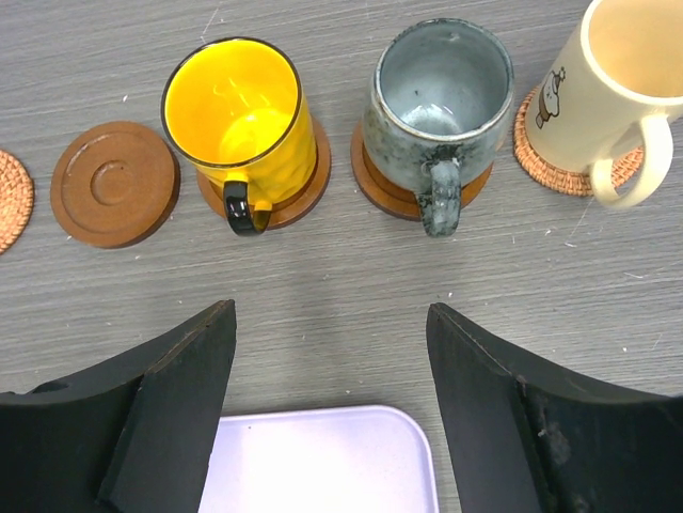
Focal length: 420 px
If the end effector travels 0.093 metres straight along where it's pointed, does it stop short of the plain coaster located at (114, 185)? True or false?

true

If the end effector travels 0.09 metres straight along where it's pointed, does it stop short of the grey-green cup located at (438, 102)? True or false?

true

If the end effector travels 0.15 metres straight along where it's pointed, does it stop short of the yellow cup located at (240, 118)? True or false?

true

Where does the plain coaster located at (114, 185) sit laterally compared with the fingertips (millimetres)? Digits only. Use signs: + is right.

-183

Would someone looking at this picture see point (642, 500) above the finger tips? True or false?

false

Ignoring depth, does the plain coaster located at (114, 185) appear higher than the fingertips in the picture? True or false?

true

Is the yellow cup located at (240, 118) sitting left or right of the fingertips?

left

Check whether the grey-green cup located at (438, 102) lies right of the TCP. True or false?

true

